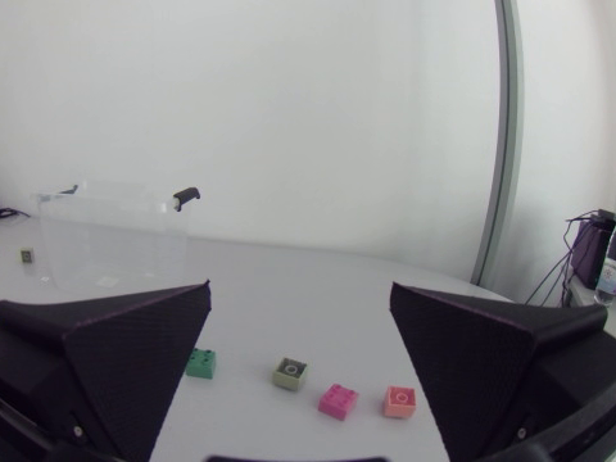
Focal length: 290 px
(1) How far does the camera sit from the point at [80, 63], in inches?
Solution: roughly 23.8 in
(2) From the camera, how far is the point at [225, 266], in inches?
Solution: roughly 24.6 in
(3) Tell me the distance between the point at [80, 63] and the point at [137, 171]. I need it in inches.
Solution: roughly 17.9 in
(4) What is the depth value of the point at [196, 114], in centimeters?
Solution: roughly 70.5 cm
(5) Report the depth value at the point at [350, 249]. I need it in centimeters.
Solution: roughly 84.6 cm
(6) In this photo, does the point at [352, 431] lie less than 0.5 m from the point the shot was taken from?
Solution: yes
